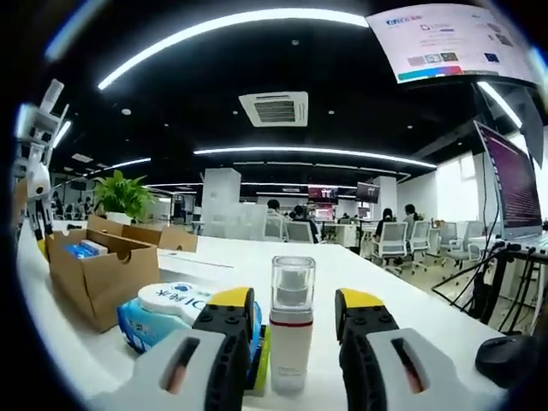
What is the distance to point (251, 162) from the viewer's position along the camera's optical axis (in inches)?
185.63

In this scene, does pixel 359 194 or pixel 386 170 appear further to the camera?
pixel 386 170

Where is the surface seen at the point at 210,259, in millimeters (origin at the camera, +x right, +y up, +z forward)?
(-268, -171, 559)

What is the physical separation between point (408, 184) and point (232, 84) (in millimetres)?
5595

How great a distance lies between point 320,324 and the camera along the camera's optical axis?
0.22 meters

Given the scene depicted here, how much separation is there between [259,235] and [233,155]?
12.389 feet

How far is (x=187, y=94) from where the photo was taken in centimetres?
204.1

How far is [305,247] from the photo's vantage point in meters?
0.94

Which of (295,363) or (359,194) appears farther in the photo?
(359,194)

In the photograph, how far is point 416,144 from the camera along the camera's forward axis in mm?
3148

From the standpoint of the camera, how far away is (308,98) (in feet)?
7.63

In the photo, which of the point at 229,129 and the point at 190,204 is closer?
the point at 229,129

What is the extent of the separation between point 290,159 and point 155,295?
4603 millimetres

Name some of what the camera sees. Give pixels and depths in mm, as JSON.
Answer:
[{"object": "white spray bottle", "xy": [291, 330], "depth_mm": 92}]

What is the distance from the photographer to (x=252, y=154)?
438.2 centimetres

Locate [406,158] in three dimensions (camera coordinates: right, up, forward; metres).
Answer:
(3.030, 1.291, 3.825)

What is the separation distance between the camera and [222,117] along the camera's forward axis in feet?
9.13

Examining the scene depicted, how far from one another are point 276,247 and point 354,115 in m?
2.74
